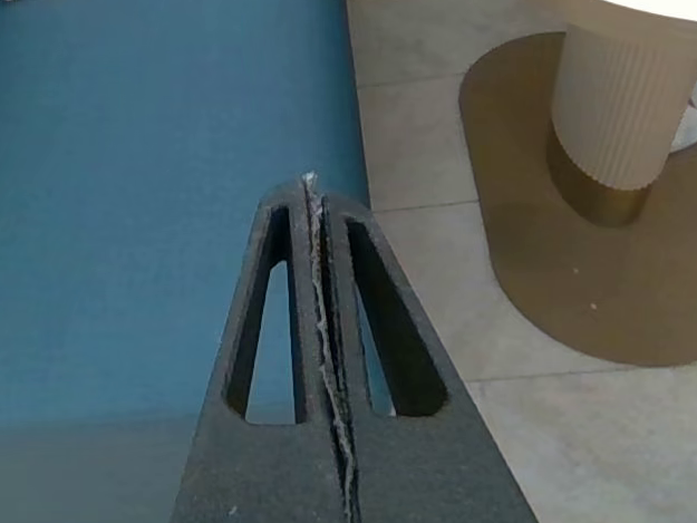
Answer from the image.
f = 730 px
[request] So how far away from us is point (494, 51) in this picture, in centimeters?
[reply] 142.2 centimeters.
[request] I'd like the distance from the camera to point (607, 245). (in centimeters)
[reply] 114.0 centimeters.
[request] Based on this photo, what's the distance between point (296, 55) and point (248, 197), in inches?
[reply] 8.8 inches.
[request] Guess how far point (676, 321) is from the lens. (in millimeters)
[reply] 1063 millimeters.
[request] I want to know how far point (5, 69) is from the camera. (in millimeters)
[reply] 859 millimeters.
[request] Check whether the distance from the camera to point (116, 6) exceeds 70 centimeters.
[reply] Yep.
